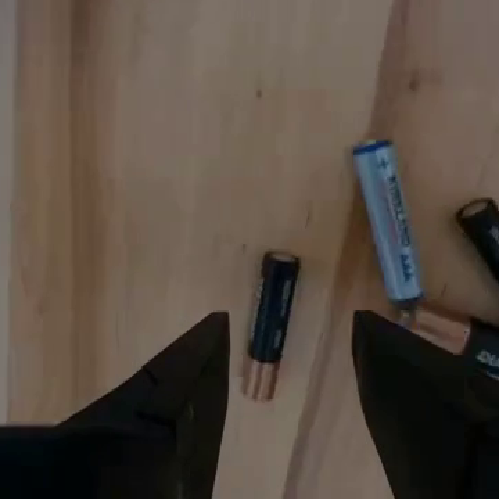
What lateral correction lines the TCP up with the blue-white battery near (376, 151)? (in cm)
2.2 cm to the right, roughly.
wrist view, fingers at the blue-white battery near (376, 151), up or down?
Up.
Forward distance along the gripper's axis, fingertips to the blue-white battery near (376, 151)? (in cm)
Something like 1.7 cm.
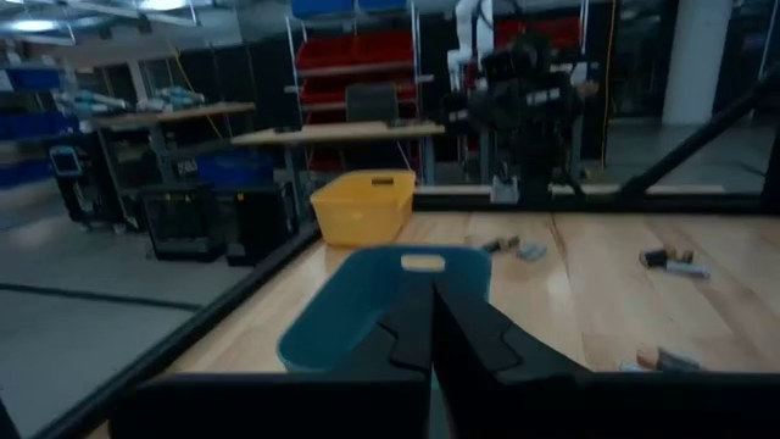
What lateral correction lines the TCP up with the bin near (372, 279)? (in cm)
3.3 cm to the left, roughly.
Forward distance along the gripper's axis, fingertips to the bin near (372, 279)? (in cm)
Something like 28.4 cm.
